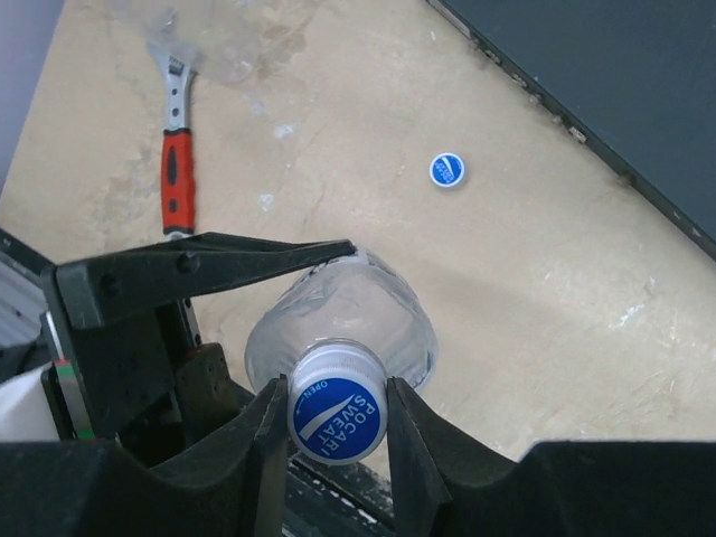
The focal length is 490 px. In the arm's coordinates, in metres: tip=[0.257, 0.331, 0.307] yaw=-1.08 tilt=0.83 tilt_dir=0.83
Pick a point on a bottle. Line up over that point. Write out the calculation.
Bottle: at (339, 364)
Where the gripper would land: (338, 394)
Gap right in the image ≈ 0.005 m
Gap up in the image ≈ 0.011 m
Image right, in the arm's axes = (cos(yaw), sin(yaw)) = (cos(-1.08), sin(-1.08)) = (0.471, -0.882)
Image up, in the arm's axes = (-sin(yaw), cos(yaw)) = (0.882, 0.471)
Move = gap right × image right + gap up × image up = 0.005 × (0.471, -0.882) + 0.011 × (0.882, 0.471) = (0.012, 0.001) m
Target = tip + move = (0.257, 0.331) + (0.012, 0.001) = (0.269, 0.332) m
Distance to move = √(0.012² + 0.001²) = 0.012 m
Lined up to begin with (within 0.02 m)? 0.012 < 0.02, so yes
